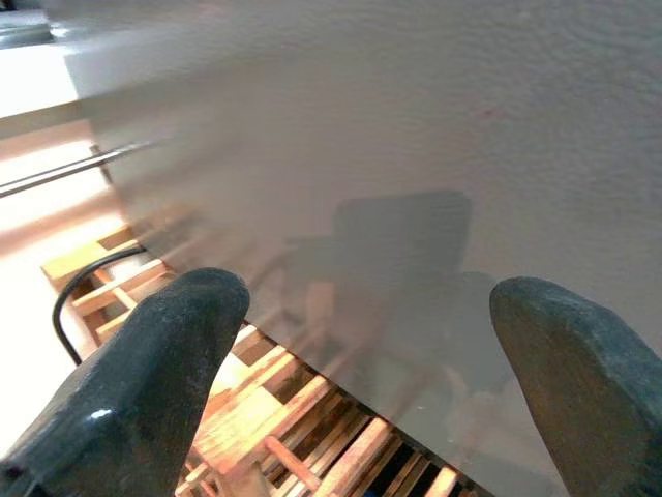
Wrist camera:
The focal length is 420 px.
the spot at column 286, row 210 camera range (inches) = 7.4
distance to the spot at column 391, row 252 minus distance to the spot at column 401, row 137 (inches) = 1.2
the spot at column 555, row 238 distance to camera (inches) = 4.5
the spot at column 189, row 239 distance from lens (inches) = 11.1
real distance the spot at column 296, row 204 to the spot at column 189, row 239 (inches) = 5.1
depth reading for the spot at column 241, row 412 (inches) = 9.9
the spot at column 296, row 204 depth value (inches) = 7.2
3D distance between the spot at column 401, row 137 and the spot at column 555, row 238 (inches) = 2.1
